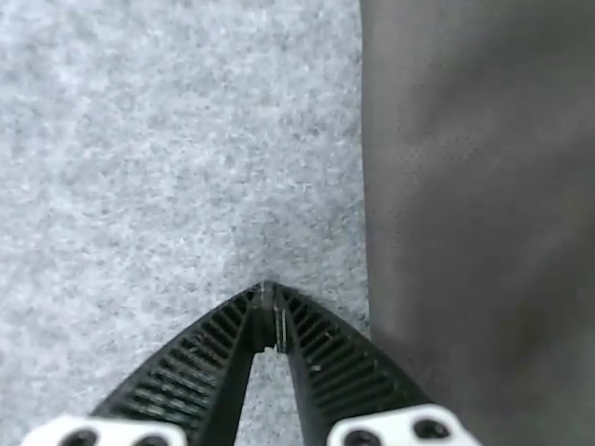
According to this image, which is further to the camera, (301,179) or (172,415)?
(301,179)

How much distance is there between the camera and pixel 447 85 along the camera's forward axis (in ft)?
0.34

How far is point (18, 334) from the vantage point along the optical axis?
0.12m

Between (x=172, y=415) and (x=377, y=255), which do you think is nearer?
(x=172, y=415)

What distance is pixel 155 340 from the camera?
122 mm

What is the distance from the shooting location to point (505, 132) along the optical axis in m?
0.11

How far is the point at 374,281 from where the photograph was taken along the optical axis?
11.7 cm

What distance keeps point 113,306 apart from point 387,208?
0.256 feet

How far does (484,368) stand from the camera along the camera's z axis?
0.404 feet

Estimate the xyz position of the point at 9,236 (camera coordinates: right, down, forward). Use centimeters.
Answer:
(-7.6, 0.4, 11.4)

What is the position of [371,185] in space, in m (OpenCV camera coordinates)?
(0.019, -0.010, 0.112)

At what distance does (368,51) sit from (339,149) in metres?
0.02

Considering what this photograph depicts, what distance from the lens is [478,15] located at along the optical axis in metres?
0.10

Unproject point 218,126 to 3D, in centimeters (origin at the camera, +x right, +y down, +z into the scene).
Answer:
(-2.0, -2.4, 10.9)

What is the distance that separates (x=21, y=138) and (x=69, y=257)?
32 millimetres

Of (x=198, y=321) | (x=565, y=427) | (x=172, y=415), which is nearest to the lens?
(x=172, y=415)

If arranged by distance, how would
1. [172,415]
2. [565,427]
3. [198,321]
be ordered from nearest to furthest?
[172,415]
[198,321]
[565,427]

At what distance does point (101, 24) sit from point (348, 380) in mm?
98

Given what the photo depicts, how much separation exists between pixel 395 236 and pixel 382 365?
3.6 cm

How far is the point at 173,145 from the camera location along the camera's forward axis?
11.0 cm

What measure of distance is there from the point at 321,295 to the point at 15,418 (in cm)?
9.6

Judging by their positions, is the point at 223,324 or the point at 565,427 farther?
the point at 565,427

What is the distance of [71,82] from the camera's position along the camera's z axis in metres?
0.11
